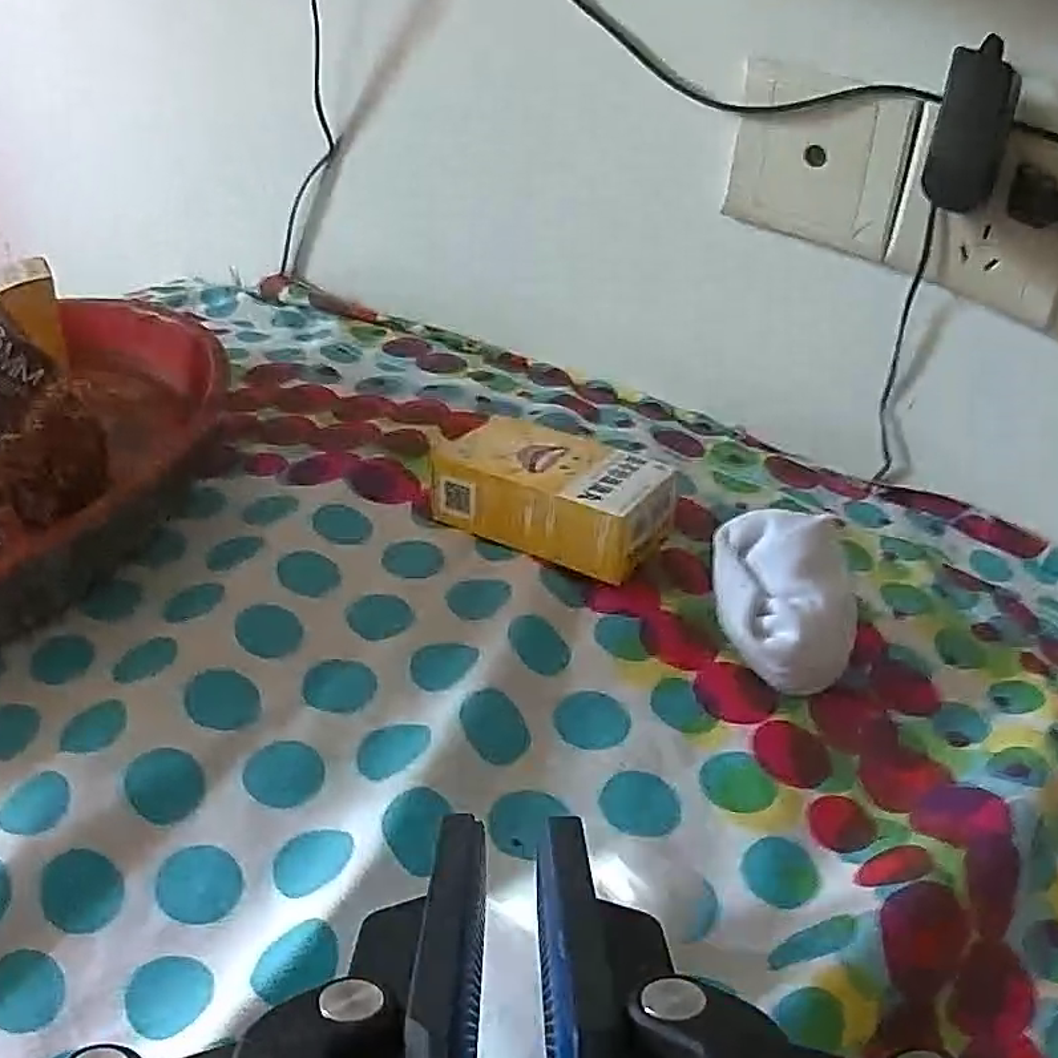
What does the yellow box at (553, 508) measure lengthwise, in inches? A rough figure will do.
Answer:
roughly 4 inches
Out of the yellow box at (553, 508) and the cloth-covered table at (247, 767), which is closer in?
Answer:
the cloth-covered table
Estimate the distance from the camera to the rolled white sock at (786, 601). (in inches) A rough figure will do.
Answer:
roughly 10 inches
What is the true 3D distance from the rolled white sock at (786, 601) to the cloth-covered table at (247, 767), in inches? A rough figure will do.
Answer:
roughly 7 inches
